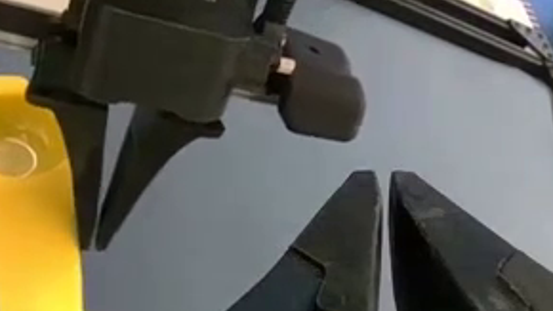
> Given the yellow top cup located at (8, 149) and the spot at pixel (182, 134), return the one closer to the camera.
the spot at pixel (182, 134)
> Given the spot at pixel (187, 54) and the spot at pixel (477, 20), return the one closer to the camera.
the spot at pixel (187, 54)
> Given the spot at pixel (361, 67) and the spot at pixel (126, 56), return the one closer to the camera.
the spot at pixel (126, 56)
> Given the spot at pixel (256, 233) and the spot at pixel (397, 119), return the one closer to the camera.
the spot at pixel (256, 233)
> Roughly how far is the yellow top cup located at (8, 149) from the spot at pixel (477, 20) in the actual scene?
~58.8 centimetres
